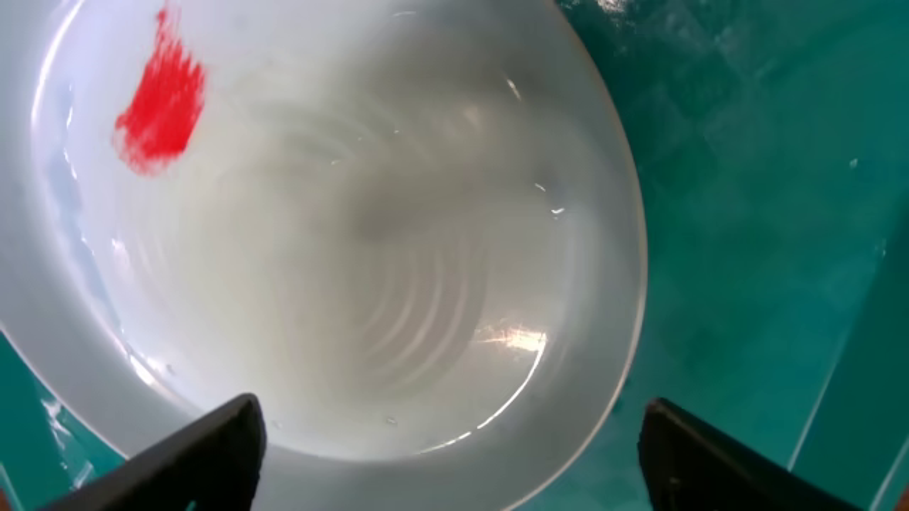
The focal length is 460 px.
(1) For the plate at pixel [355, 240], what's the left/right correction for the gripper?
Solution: From here, 2.7 centimeters to the left.
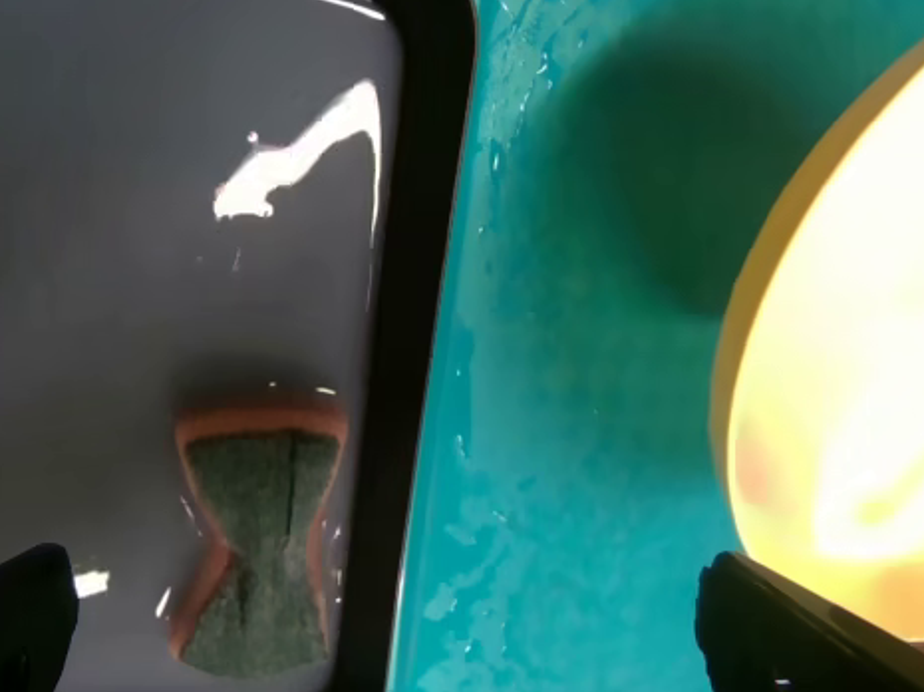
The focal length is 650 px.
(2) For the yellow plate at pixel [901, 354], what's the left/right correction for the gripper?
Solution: From here, 13.7 centimeters to the right.
